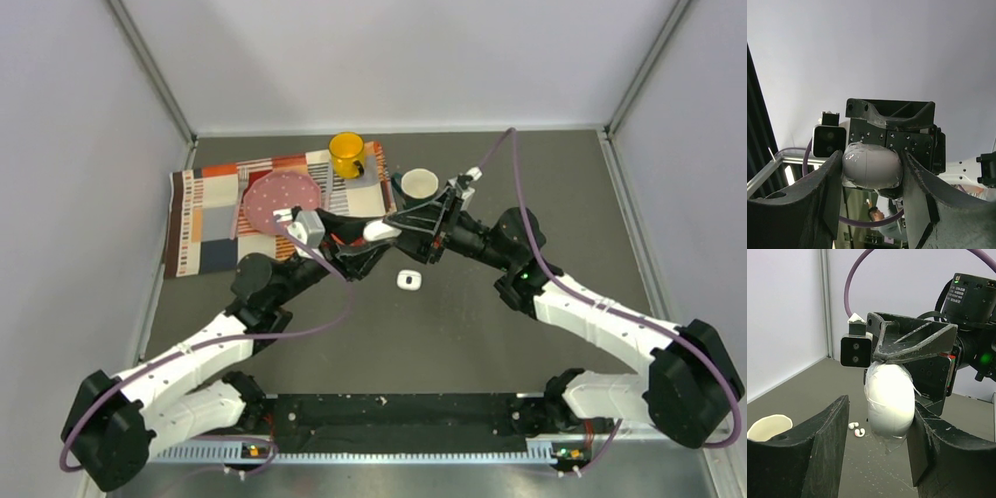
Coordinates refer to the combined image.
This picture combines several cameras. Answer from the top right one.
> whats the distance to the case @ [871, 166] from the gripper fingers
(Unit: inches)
0.9
